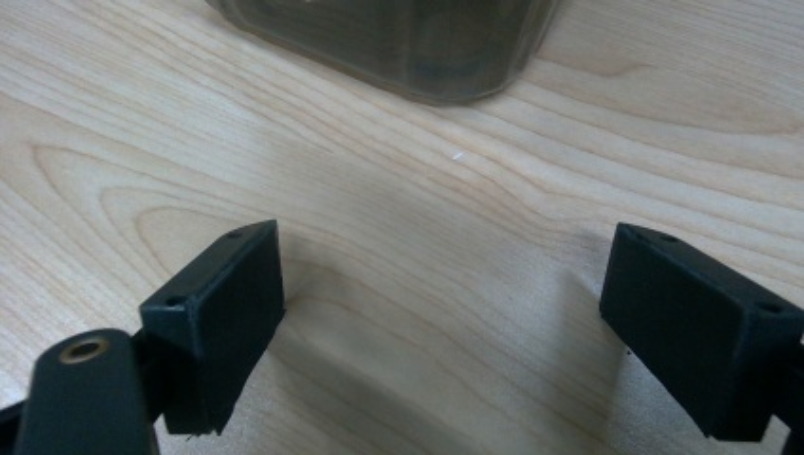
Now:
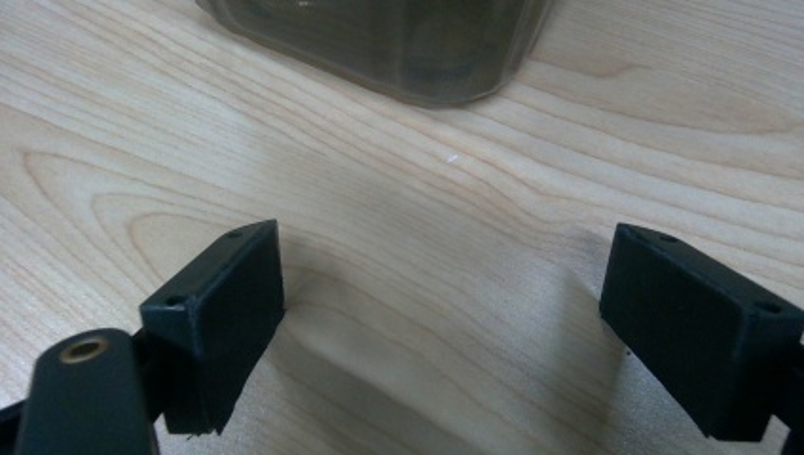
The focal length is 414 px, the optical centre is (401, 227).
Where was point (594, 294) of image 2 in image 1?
[596, 293]
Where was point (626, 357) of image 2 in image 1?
[627, 356]
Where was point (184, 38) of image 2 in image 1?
[192, 35]
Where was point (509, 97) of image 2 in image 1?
[514, 95]
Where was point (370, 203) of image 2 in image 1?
[376, 199]
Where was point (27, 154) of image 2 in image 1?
[37, 148]
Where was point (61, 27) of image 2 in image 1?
[71, 23]
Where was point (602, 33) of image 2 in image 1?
[608, 32]
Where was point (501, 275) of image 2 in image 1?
[505, 272]
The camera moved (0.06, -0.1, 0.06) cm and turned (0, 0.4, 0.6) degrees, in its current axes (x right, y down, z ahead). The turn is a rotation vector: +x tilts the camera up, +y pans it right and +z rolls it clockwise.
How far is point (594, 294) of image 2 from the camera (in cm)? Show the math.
Match in image 1: (596, 293)
Lens distortion: small
Without the rotation = (596, 293) rotated by (0, -0.4, -0.6) degrees = (593, 291)
Parallax in y = 291 - 294 = -3 px, too small to triangulate
Estimated depth ≈ 10.3 cm
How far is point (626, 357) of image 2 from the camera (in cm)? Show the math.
Match in image 1: (627, 356)
Lens distortion: small
Without the rotation = (627, 356) rotated by (0, -0.4, -0.6) degrees = (625, 353)
Parallax in y = 353 - 357 = -4 px, too small to triangulate
Estimated depth ≈ 9.6 cm
